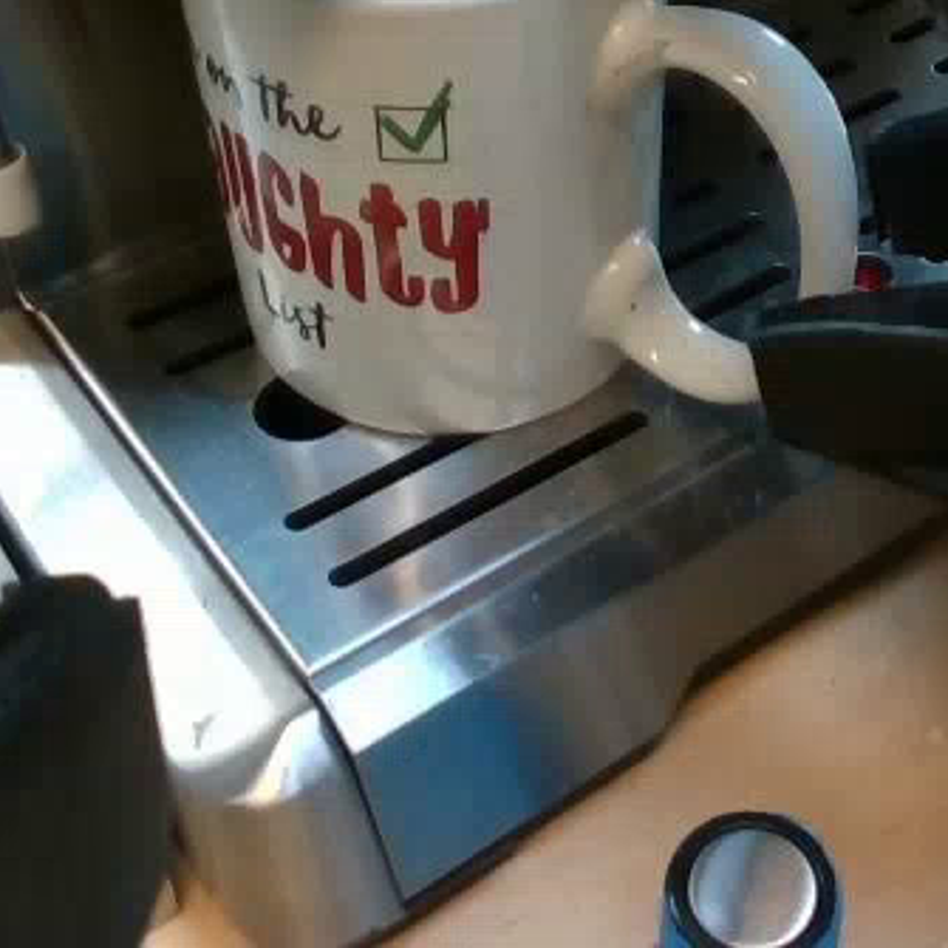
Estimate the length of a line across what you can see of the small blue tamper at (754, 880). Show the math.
Real span: about 2.4 cm
Endpoints: (666, 880), (839, 880)
Span in pixels = 839 - 666 = 173 px
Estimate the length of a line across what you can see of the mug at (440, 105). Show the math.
Real span: about 9.8 cm
Endpoints: (213, 150), (782, 39)
Span in pixels = sqrt((782 - 213)^2 + (150 - 39)^2) = 580 px
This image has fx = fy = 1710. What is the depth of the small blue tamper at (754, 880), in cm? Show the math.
Distance from the camera = focal length * real span / span in pixels = 1710 * 2.4 / 173 = 23.7 cm
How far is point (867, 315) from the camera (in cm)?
25.0
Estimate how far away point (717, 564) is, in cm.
30.9
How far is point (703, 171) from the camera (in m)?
0.375
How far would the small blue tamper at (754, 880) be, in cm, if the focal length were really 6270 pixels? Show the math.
Distance from the camera = focal length * real span / span in pixels = 6270 * 2.4 / 173 = 87.0 cm
